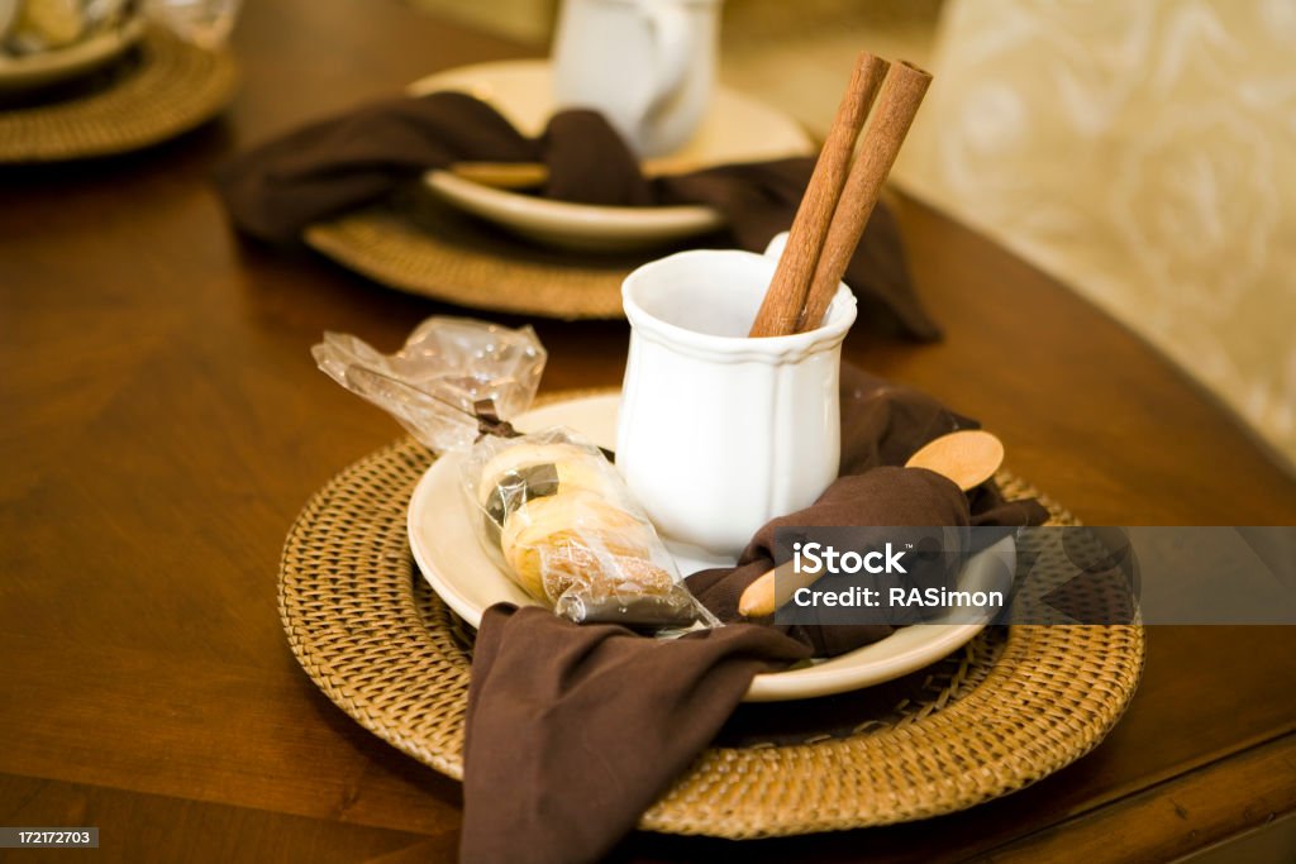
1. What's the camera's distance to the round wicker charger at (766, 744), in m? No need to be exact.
0.69
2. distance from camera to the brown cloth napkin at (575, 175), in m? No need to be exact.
1.04
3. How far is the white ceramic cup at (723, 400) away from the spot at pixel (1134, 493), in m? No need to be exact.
0.27
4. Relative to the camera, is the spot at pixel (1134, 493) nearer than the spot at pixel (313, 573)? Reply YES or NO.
NO
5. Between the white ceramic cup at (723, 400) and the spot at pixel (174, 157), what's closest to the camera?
white ceramic cup at (723, 400)
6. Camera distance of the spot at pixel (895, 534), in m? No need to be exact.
0.72
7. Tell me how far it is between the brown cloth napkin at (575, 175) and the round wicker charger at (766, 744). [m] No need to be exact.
0.44
